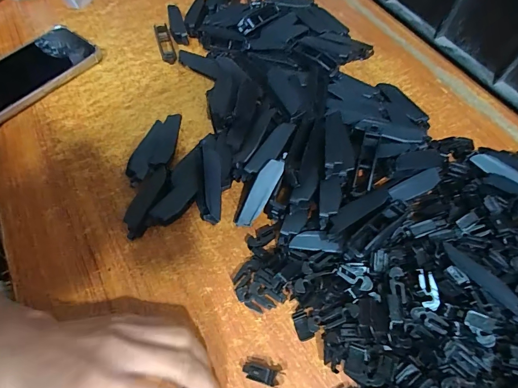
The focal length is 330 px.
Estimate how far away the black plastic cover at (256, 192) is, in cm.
29.3
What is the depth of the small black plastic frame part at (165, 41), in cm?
41.9
